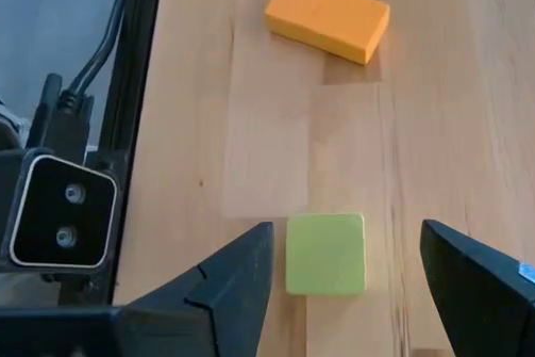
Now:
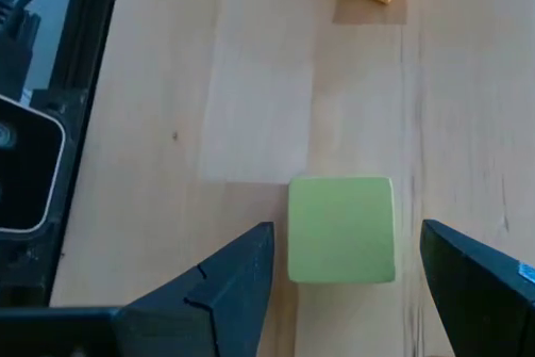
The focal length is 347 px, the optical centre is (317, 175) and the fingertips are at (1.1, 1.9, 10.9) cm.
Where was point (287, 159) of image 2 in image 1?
[291, 198]
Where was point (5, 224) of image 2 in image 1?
[78, 262]
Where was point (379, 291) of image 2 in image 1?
[369, 298]
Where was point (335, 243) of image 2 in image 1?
[327, 263]
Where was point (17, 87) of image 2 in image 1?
[81, 154]
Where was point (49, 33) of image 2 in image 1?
[98, 108]
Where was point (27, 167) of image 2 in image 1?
[91, 216]
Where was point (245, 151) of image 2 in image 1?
[257, 193]
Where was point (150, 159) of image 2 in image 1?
[182, 202]
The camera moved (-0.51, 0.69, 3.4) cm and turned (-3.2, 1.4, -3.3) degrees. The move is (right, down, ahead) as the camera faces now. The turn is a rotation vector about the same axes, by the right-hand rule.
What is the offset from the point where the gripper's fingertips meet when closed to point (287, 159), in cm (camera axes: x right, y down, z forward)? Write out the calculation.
Same point in image 1: (291, 198)
Lens distortion: small
With the camera's turn undone = (291, 198) rotated by (3.2, -1.4, 3.3) degrees = (282, 177)
Shift in y = 177 - 159 = 18 px
Pixels from centre = 177 - 175 = 2 px
Depth = (focal length * move down - pixels from centre * move ahead) / shift = (347 * 0.69 - 2 * 3.4) / 18 = (239.43 - 6.8) / 18 = 232.63 / 18 = 12.9 cm
Right of the camera = (x - centre x) * depth / focal length = (287 - 317) * 12.9 / 347 = -1.1 cm
Down from the camera = (y - centre y) * depth / focal length = (159 - 175) * 12.9 / 347 = -0.6 cm
From the fingertips = (right, down, depth) - fingertips = (-1.1, -0.6, 12.9) - (1.1, 1.9, 10.9) = (-2.2, -2.5, 2.0) cm
Would the fingertips close on that exact spot? no
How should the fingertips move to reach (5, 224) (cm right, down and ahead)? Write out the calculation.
Same point in image 1: (78, 262)
Lens distortion: small
With the camera's turn undone = (78, 262) rotated by (3.2, -1.4, 3.3) degrees = (64, 229)
Shift in x = 64 - 5 = 59 px
Pixels from centre = 64 - 317 = -253 px
Depth = (focal length * move right - pixels from centre * move ahead) / shift = (347 * (-0.51) - (-253) * 3.4) / 59 = (-176.97 - (-860.2)) / 59 = 683.23 / 59 = 11.6 cm
Right of the camera ~ -10.6 cm
Down from the camera ~ 1.7 cm
From the fingertips = (right, down, depth) - fingertips = (-10.6, 1.7, 11.6) - (1.1, 1.9, 10.9) = (-11.7, -0.2, 0.7) cm
Would the fingertips close on that exact spot? no
